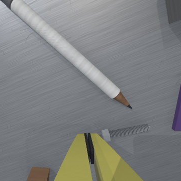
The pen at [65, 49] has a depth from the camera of 8.3 cm.
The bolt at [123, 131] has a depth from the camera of 10.6 cm.
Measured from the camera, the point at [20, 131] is 10.3 cm away.
